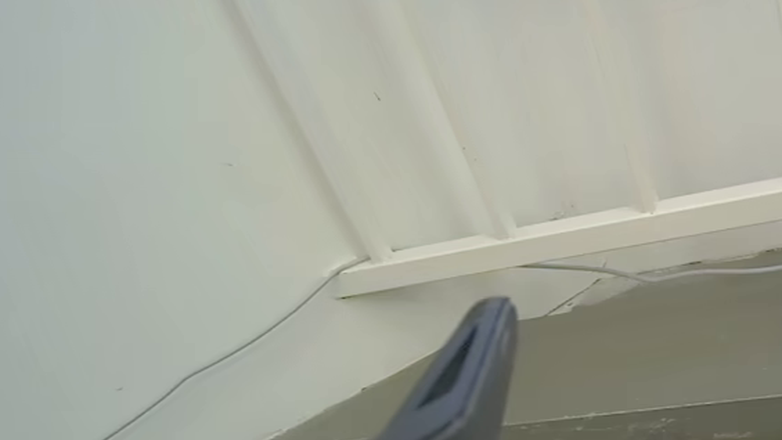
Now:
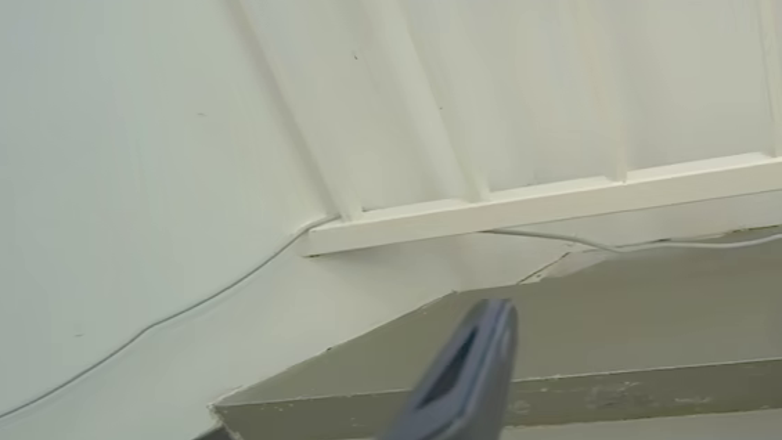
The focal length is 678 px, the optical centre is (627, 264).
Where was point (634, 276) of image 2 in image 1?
[667, 304]
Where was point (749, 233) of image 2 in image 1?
out of view
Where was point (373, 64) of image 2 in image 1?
[395, 103]
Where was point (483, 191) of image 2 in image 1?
[510, 227]
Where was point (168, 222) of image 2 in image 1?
[200, 272]
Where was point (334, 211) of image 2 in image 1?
[363, 252]
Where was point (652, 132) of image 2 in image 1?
[679, 155]
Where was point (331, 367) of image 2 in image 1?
[366, 408]
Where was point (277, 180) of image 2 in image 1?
[306, 225]
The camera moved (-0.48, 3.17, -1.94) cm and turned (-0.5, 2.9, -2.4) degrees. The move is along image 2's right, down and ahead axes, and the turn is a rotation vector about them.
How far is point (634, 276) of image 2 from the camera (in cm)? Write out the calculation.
In image 1: (667, 304)
Lens distortion: small
Corrected for the turn = (667, 304) rotated by (0.5, -2.9, 2.4) degrees = (631, 299)
Shift in y = 299 - 276 = 23 px
Pixels from centre = 299 - 264 = 35 px
Depth = (focal length * move down - pixels from centre * move ahead) / shift = (678 * 3.17 - 35 * (-1.94)) / 23 = (2149.26 - (-67.9)) / 23 = 2217.16 / 23 = 96.4 cm
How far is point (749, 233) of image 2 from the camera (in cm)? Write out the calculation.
In image 1: out of view, so can't triangulate
Estimated depth ~ 100.6 cm
